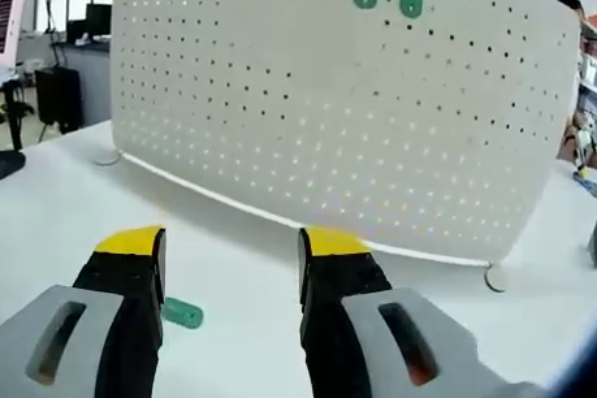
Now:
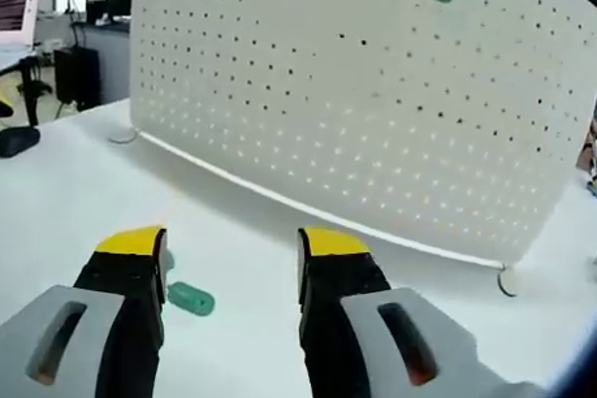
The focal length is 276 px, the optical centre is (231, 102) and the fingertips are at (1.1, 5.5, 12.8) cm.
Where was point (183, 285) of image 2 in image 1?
[172, 300]
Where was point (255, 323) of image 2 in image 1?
[245, 333]
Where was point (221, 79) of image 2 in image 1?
[199, 101]
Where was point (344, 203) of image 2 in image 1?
[322, 215]
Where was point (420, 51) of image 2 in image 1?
[391, 66]
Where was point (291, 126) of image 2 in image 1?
[269, 144]
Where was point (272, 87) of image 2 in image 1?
[248, 107]
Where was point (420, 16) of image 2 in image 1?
[390, 32]
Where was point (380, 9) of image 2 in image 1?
[350, 28]
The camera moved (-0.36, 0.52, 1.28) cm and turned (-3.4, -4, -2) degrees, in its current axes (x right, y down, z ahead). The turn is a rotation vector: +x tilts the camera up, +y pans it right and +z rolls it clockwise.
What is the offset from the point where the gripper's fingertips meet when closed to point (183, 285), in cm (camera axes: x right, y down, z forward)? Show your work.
Match in image 1: (172, 300)
Lens distortion: too large to triangulate
Depth by eye ≈ 20.9 cm
Right of the camera ≈ -4.5 cm
Down from the camera ≈ 16.8 cm
From the fingertips = (right, down, depth) - fingertips = (-4.5, 16.8, 20.9) - (1.1, 5.5, 12.8) = (-5.6, 11.3, 8.1) cm
Between the fingers? no
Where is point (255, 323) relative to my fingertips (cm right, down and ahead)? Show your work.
Match in image 1: (245, 333)
Lens distortion: too large to triangulate
Depth by eye ≈ 18.6 cm
Right of the camera ≈ 2.1 cm
Down from the camera ≈ 19.7 cm
From the fingertips = (right, down, depth) - fingertips = (2.1, 19.7, 18.6) - (1.1, 5.5, 12.8) = (1.0, 14.2, 5.8) cm
Between the fingers? no
